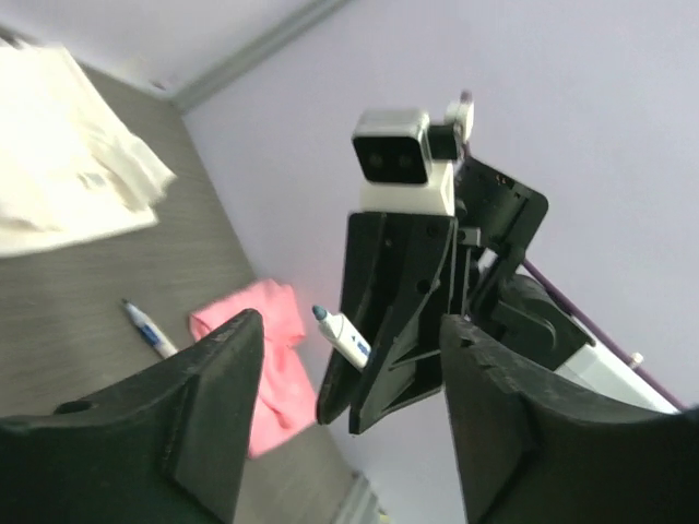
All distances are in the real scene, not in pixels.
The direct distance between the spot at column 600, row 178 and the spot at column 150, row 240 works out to 632 mm.
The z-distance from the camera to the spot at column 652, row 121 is 667 mm.
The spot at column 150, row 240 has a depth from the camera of 583 mm.
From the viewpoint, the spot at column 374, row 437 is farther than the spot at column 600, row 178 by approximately 104 mm.
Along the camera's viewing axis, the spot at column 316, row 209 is 804 mm out.
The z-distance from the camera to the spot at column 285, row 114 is 811 mm.
